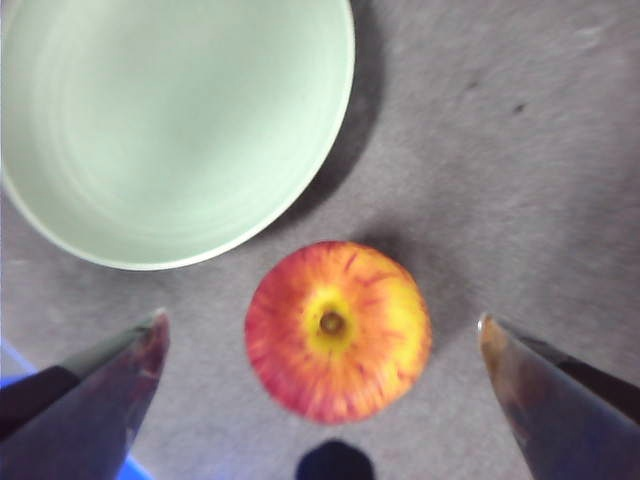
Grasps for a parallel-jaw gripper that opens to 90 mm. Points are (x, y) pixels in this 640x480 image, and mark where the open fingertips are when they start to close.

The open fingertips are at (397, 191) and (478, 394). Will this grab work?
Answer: No

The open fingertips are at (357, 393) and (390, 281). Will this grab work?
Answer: No

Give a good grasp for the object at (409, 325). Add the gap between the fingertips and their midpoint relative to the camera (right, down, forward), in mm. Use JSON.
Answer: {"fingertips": [[294, 232], [397, 420]], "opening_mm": 87, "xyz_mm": [6, 35, 187]}

